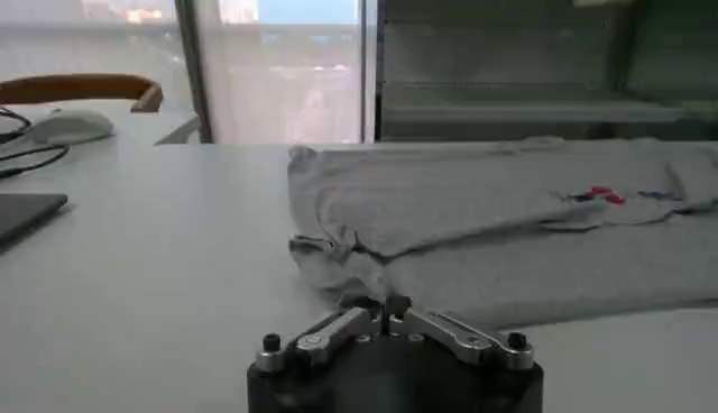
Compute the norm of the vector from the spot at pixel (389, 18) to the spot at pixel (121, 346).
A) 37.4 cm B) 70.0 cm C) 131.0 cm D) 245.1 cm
C

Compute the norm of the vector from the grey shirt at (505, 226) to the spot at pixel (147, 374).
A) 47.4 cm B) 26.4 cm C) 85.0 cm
B

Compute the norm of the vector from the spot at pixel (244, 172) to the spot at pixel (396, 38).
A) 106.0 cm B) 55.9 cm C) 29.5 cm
A

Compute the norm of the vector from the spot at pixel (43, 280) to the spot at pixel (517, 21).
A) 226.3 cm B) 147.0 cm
B

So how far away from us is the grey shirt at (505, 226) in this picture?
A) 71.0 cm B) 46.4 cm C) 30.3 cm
C

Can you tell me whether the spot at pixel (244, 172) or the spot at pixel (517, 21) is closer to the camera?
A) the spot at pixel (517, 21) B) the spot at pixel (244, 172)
B

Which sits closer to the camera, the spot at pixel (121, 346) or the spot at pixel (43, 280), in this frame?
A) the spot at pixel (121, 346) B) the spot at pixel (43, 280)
A

